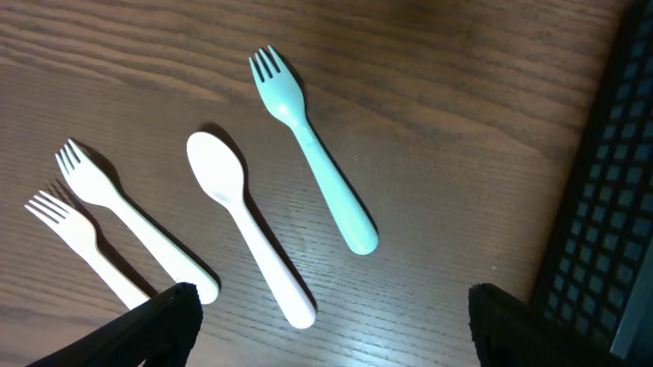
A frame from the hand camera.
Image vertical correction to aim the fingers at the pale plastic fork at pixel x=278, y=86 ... up
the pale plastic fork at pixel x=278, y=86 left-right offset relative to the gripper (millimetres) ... 34 left
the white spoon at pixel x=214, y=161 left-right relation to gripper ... left
